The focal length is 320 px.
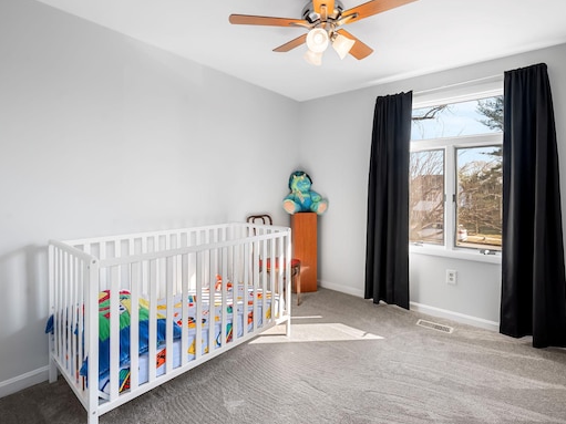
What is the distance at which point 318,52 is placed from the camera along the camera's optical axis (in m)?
1.80

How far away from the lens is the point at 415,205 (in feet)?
10.3

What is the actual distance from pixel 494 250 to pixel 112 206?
3105 mm

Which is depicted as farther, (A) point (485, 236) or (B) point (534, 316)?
(A) point (485, 236)

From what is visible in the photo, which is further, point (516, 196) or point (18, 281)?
point (516, 196)

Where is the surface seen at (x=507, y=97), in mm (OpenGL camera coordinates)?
(1774, 898, -2426)

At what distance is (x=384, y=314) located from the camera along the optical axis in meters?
2.95

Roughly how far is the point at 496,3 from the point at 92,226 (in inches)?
115

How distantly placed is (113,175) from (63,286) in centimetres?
85

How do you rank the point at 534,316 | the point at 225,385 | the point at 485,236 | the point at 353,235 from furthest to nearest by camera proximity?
the point at 353,235, the point at 485,236, the point at 534,316, the point at 225,385

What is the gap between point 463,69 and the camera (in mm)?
2713

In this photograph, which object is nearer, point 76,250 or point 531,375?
point 76,250

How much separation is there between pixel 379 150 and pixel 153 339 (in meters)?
2.54

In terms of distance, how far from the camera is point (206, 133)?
2.96 metres

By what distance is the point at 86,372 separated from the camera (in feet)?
4.99

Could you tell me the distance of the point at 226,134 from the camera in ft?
10.3

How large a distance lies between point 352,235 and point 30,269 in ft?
9.06

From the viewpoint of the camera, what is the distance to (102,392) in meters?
1.51

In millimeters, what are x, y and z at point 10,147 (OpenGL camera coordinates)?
(-1550, 366, -1909)

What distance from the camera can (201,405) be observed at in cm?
174

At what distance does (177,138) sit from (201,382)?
1.87 metres

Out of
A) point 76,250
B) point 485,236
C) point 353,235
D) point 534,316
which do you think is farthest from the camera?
point 353,235

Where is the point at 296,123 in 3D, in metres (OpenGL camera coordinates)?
(0.17, 1.09, -3.92)
